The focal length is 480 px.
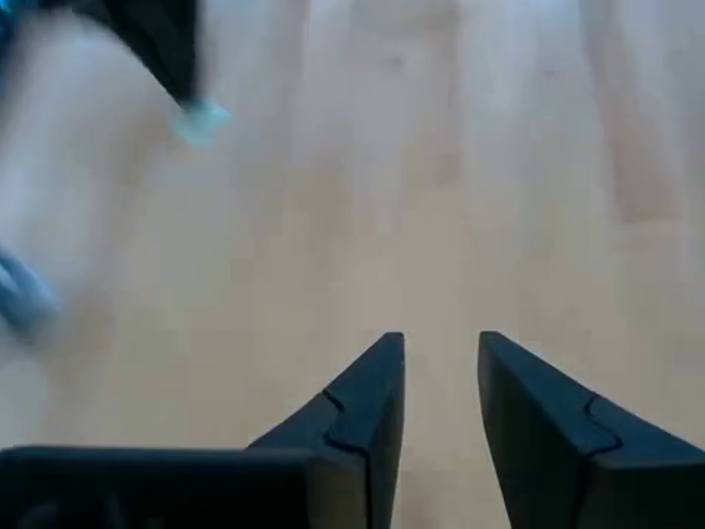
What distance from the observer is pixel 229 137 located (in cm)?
40.6

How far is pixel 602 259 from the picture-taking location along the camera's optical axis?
0.929ft

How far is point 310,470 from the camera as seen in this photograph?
34 mm

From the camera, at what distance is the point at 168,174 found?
1.338 ft

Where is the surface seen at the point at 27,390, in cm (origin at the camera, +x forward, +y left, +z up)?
(36.0, 23.8, -9.2)

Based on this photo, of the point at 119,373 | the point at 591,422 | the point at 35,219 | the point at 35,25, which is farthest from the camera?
the point at 35,25

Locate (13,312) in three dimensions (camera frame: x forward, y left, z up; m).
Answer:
(0.393, 0.270, -0.038)

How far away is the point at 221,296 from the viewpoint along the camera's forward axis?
346 millimetres

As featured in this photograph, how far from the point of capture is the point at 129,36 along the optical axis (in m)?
0.325

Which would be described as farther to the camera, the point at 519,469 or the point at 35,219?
the point at 35,219

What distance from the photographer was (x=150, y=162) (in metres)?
0.419

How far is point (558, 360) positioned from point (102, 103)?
462 millimetres

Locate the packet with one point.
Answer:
(203, 121)

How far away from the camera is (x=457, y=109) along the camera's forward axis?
35.4 cm

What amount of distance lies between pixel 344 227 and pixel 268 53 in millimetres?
200

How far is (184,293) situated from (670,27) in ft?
1.338

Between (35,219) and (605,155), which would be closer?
(605,155)

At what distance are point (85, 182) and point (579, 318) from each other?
1.356 ft
